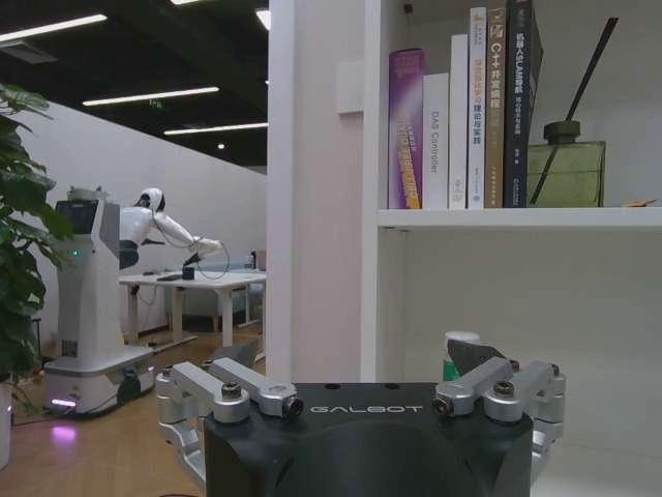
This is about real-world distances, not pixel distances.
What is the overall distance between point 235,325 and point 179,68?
13.676 ft

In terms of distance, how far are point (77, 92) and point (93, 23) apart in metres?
2.028

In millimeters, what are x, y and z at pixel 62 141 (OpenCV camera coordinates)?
(-2275, -955, 3431)

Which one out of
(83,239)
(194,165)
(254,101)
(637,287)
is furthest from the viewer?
(254,101)

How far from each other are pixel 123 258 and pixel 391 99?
2.473m

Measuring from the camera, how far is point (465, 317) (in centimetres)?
65.2

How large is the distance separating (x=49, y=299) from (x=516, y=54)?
375.3 cm

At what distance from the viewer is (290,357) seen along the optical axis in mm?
747

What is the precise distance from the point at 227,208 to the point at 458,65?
197.62 inches

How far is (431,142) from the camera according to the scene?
0.492m

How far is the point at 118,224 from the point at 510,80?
2.483 metres

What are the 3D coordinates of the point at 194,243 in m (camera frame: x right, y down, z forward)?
(-0.918, -0.067, 2.750)

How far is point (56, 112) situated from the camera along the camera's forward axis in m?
3.389

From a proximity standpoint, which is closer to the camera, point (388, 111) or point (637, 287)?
point (388, 111)

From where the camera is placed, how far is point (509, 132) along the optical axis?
1.508 ft

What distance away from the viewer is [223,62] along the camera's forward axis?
5363 millimetres

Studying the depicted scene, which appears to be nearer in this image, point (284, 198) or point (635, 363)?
point (635, 363)

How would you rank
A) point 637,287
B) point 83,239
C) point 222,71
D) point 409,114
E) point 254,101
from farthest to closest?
1. point 254,101
2. point 222,71
3. point 83,239
4. point 637,287
5. point 409,114

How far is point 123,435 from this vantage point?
210.5 cm

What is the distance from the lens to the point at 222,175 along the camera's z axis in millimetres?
5215

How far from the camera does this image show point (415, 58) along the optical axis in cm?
49.5

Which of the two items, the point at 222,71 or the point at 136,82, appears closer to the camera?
the point at 222,71

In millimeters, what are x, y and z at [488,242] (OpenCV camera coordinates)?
(250, -17, 638)
